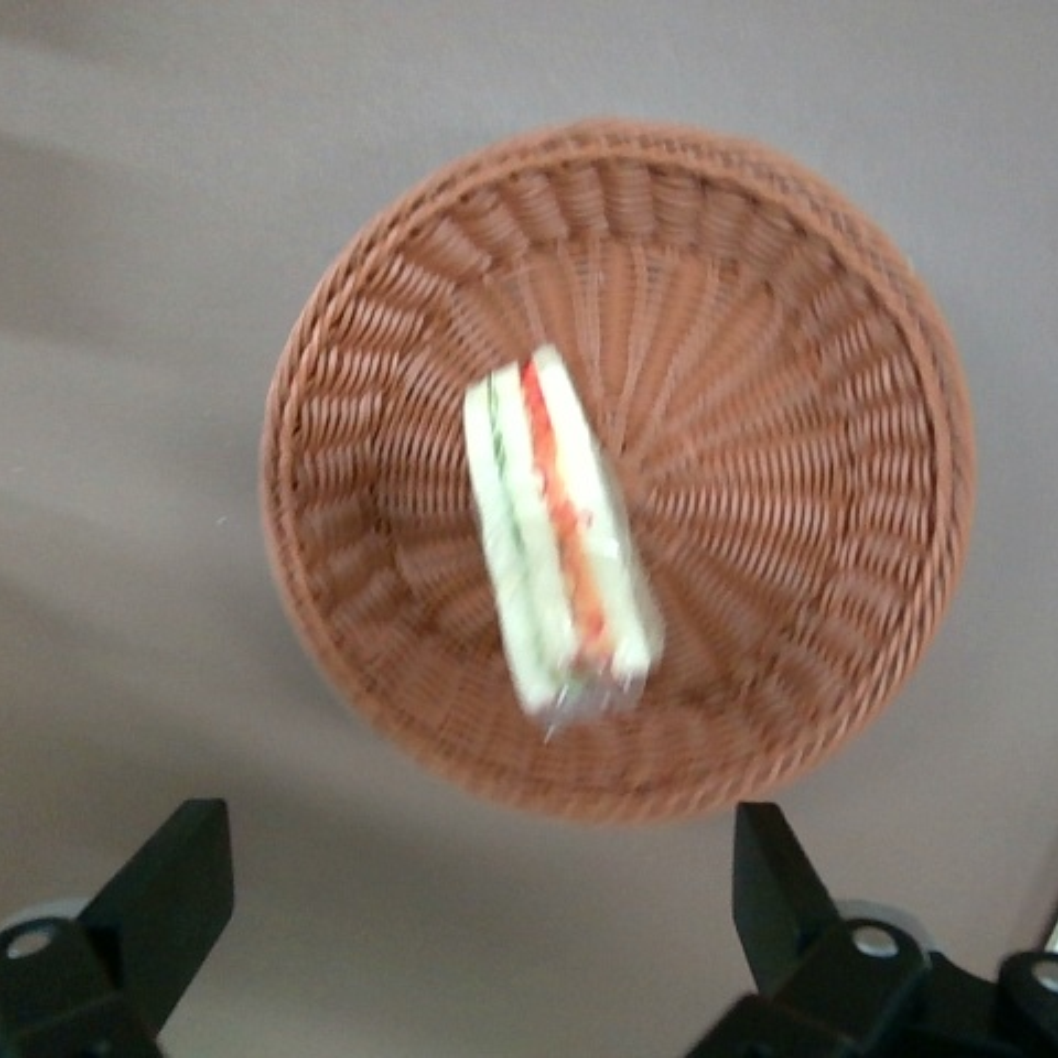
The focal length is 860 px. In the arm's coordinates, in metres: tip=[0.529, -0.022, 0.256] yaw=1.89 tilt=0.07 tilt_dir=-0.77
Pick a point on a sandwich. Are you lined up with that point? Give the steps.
Sandwich: pixel (558, 541)
Going straight down, the gripper lands at: (540, 609)
Error right in the image ≈ 0.006 m
Error up in the image ≈ 0.021 m
Image right, in the arm's axes = (cos(yaw), sin(yaw)) = (cos(1.89), sin(1.89)) = (-0.314, 0.949)
Image up, in the arm's axes = (-sin(yaw), cos(yaw)) = (-0.949, -0.314)
Move = error right · image right + error up · image up = 0.006 · (-0.314, 0.949) + 0.021 · (-0.949, -0.314) = (-0.022, -0.001) m
Goal = tip + move = (0.529, -0.022) + (-0.022, -0.001) = (0.507, -0.023) m
Length of the move = √((-0.022)² + (-0.001)²) = 0.022 m
Lined up (within 0.02 m)? 0.022 ≥ 0.02, so no
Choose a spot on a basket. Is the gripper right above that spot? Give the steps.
Basket: pixel (812, 397)
Going straight down, the gripper lands at: (540, 609)
Error right in the image ≈ 0.115 m
Error up in the image ≈ 0.070 m
Image right, in the arm's axes = (cos(yaw), sin(yaw)) = (cos(1.89), sin(1.89)) = (-0.314, 0.949)
Image up, in the arm's axes = (-sin(yaw), cos(yaw)) = (-0.949, -0.314)
Move = error right · image right + error up · image up = 0.115 · (-0.314, 0.949) + 0.070 · (-0.949, -0.314) = (-0.103, 0.087) m
Goal = tip + move = (0.529, -0.022) + (-0.103, 0.087) = (0.426, 0.065) m
Length of the move = √((-0.103)² + 0.087²) = 0.135 m
Lined up (within 0.02 m)? 0.135 ≥ 0.02, so no
